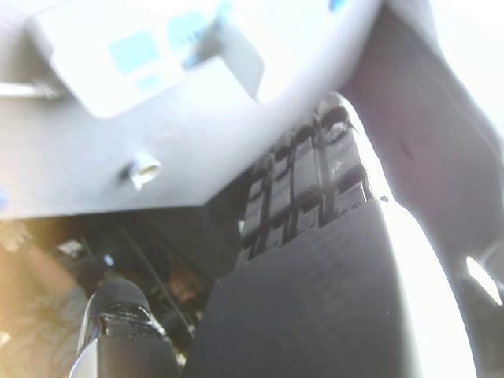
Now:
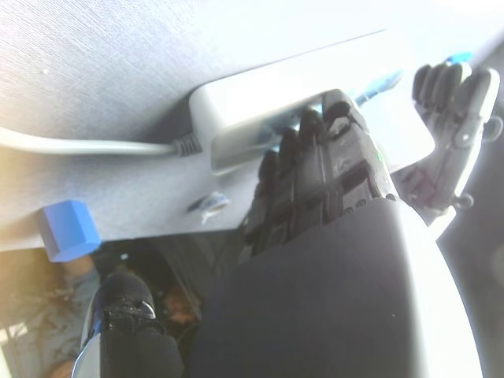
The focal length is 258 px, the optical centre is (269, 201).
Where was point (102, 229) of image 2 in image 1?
[27, 201]
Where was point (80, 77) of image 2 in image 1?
out of view
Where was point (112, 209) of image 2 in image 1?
[22, 175]
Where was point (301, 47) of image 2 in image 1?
out of view
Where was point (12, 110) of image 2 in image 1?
out of view
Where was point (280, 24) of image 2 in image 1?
out of view
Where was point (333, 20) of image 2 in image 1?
out of view
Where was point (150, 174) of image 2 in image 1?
[41, 130]
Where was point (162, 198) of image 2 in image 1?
[77, 162]
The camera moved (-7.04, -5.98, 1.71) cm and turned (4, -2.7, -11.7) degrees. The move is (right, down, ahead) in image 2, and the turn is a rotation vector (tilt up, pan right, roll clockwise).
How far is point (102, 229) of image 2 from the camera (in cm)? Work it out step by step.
In image 1: (27, 201)
Lens distortion: small
Corrected for the turn = (27, 201) rotated by (-4, 2.7, 11.7) degrees = (53, 173)
Shift in y = 173 - 229 = -56 px
Pixels from centre = 173 - 201 = -28 px
Depth = (focal length × move down - pixels from centre × move ahead) / shift = (258 × (-5.98) - (-28) × 1.71) / (-56) = (-1542.84 - (-47.88)) / (-56) = -1494.96 / (-56) = 26.7 cm
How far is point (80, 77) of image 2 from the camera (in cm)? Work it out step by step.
In image 1: out of view, so can't triangulate
Estimated depth ≈ 10.6 cm
